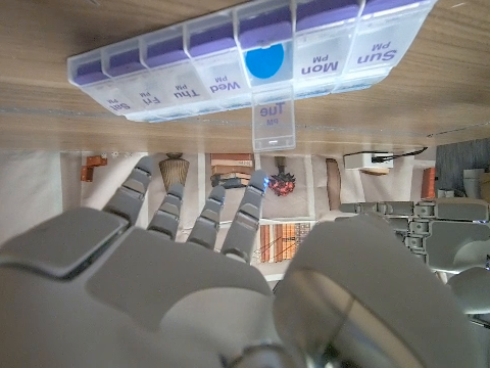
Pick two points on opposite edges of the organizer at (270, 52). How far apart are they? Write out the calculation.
Real size: about 22.7 cm
Edge pixels: (68, 75), (386, 75)
Size in the image = 386 - 68 = 318 px
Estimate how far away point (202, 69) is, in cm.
15.2
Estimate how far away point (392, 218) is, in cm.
33.3
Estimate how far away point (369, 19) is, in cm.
11.7
